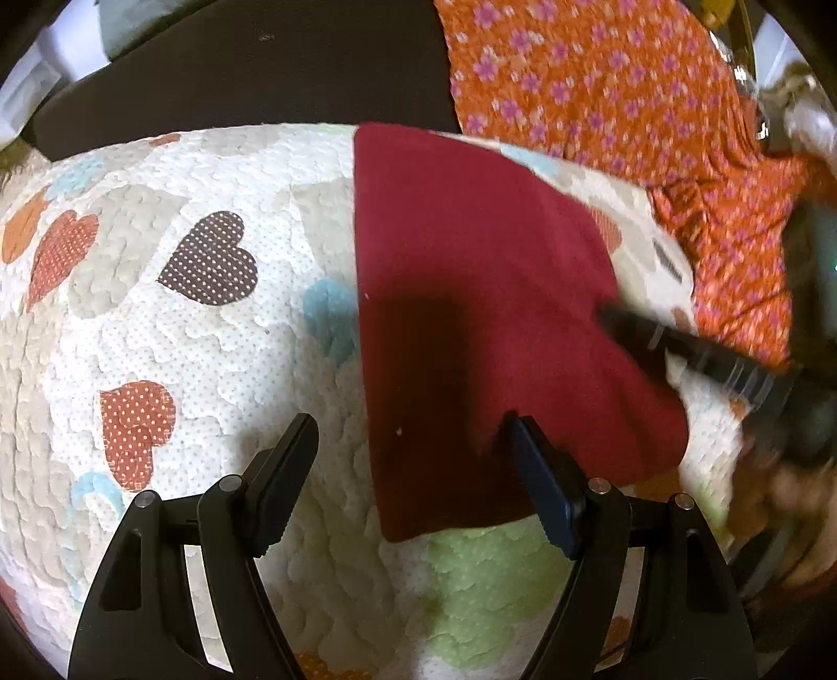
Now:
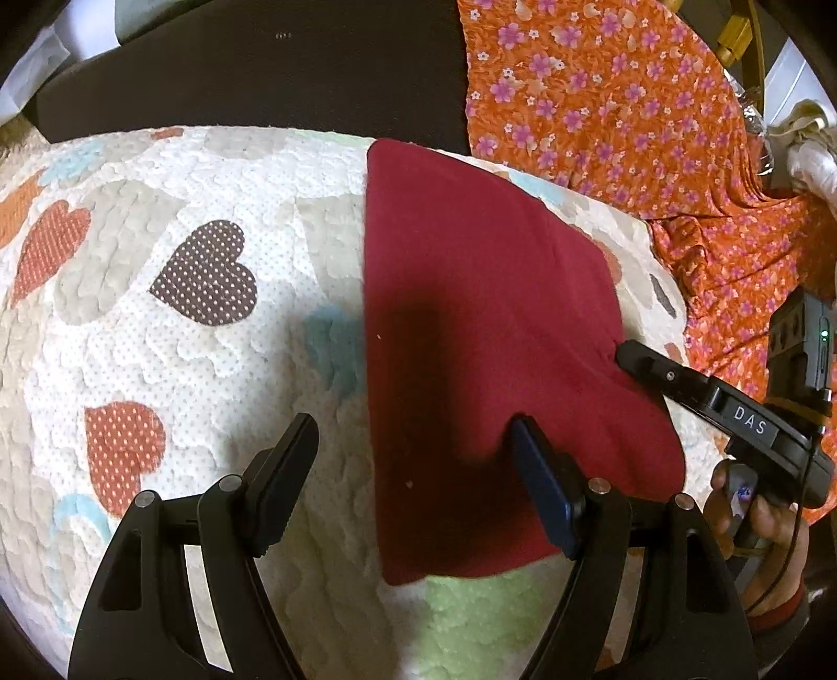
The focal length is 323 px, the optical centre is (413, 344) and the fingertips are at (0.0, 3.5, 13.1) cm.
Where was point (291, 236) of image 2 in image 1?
[288, 220]
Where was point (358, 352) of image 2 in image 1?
[353, 320]
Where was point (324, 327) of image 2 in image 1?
[322, 299]
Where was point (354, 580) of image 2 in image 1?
[356, 540]
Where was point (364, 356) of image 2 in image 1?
[361, 323]
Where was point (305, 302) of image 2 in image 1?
[303, 278]
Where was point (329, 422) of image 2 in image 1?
[329, 387]
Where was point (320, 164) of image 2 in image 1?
[312, 153]
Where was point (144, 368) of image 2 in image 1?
[154, 350]
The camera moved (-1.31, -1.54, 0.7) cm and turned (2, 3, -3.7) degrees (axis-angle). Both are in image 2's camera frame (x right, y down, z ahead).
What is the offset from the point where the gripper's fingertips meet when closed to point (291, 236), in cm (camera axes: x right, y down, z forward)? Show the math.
In image 1: (288, 220)
Lens distortion: too large to triangulate
Estimated depth ≈ 20.7 cm
Right of the camera ≈ -8.6 cm
Down from the camera ≈ -7.6 cm
From the fingertips = (right, down, depth) − fingertips = (-8.6, -7.6, 20.7) − (0.0, 3.5, 13.1) = (-8.6, -11.1, 7.6) cm
Would closing now pinch that exact spot? no
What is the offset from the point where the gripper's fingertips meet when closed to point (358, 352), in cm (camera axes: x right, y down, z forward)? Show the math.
In image 1: (353, 320)
Lens distortion: small
Corrected for the turn = (353, 320) rotated by (-2, -3, 3.7) degrees = (337, 327)
Disparity in y = 327 − 352 = -25 px
Pixels from centre = 327 − 344 = -17 px
Depth = (focal length × move down − pixels from centre × move ahead) ÷ disparity = (323 × (-1.54) − (-17) × 0.7) ÷ (-25) = (-497.42 − (-11.9)) ÷ (-25) = -485.52 ÷ (-25) = 19.4 cm
Right of the camera = (x − centre x) × depth ÷ focal length = (358 − 413) × 19.4 ÷ 323 = -3.3 cm
Down from the camera = (y − centre y) × depth ÷ focal length = (352 − 344) × 19.4 ÷ 323 = 0.5 cm
From the fingertips = (right, down, depth) − fingertips = (-3.3, 0.5, 19.4) − (0.0, 3.5, 13.1) = (-3.3, -3.0, 6.3) cm
Would closing now pinch that exact spot? no
